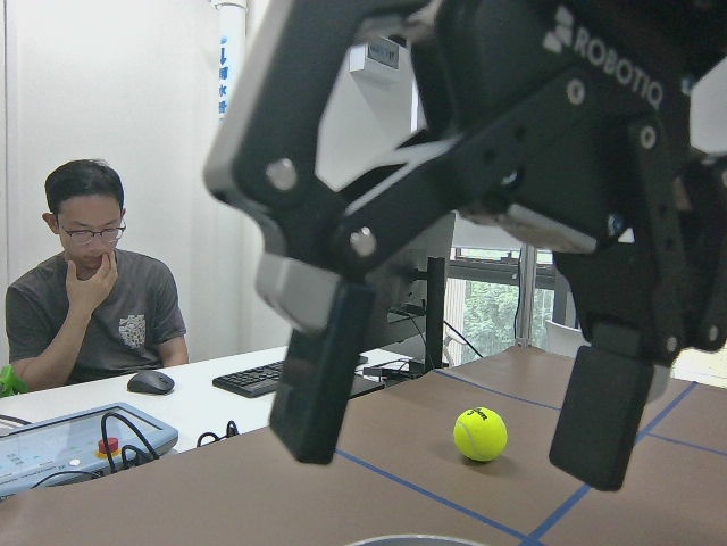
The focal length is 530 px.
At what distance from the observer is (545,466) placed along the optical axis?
680mm

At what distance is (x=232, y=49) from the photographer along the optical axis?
242.7 cm

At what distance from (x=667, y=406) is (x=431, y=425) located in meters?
0.458

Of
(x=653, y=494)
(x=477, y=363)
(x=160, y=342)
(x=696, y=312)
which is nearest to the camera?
(x=696, y=312)

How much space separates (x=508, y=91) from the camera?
11.5 centimetres

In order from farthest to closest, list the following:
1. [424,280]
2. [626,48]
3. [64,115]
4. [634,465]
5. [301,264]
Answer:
1. [64,115]
2. [424,280]
3. [634,465]
4. [626,48]
5. [301,264]

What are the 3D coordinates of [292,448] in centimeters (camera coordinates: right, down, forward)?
(-1.6, 3.8, 11.6)

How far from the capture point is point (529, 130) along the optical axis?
11.6 centimetres

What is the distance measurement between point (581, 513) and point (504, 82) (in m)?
0.583

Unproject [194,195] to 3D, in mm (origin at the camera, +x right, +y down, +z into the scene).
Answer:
(-873, -414, 2728)

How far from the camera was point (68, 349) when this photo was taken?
1383mm

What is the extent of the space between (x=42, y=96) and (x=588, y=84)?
8.452 ft

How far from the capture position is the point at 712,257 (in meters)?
0.162

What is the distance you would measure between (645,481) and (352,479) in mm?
363

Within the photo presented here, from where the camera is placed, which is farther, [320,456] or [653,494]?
[653,494]

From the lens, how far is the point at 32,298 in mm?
1387

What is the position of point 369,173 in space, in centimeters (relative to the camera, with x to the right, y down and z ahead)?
(0.1, -2.4, 12.4)

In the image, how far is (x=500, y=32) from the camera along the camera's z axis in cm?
11.2

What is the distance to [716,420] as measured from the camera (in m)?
0.881

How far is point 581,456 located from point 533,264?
3.939 feet

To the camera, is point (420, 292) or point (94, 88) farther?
point (94, 88)

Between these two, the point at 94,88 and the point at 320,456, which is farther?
the point at 94,88

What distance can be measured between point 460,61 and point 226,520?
0.531 m
